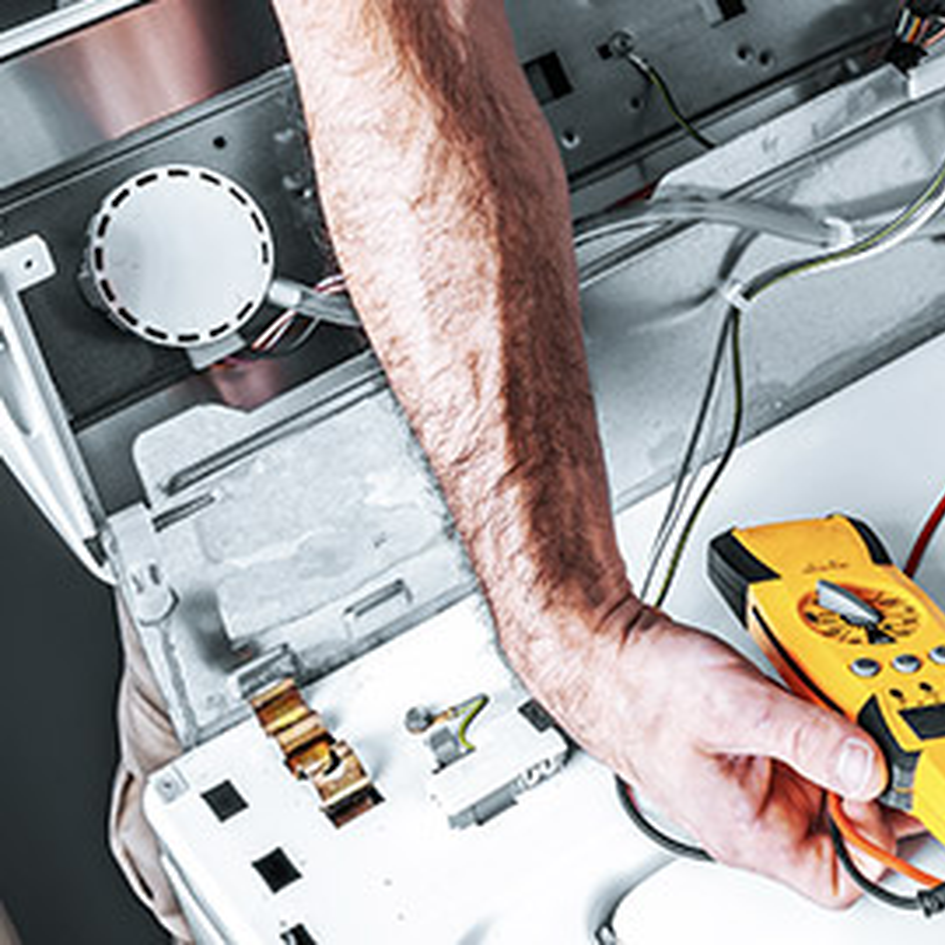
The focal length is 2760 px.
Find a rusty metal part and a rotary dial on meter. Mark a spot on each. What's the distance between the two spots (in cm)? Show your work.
Rusty metal part: at (316, 754), depth ≈ 130.3 cm
Rotary dial on meter: at (859, 614), depth ≈ 127.7 cm
Gap across the image ≈ 26.5 cm
Depth gap = 130.3 - 127.7 = 2.6 cm
Straight-line distance = √(gap across the image² + depth gap²) = √(26.5² + 2.6²) = 26.6 cm
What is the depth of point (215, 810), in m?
1.296
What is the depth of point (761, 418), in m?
1.461
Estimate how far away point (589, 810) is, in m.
1.289
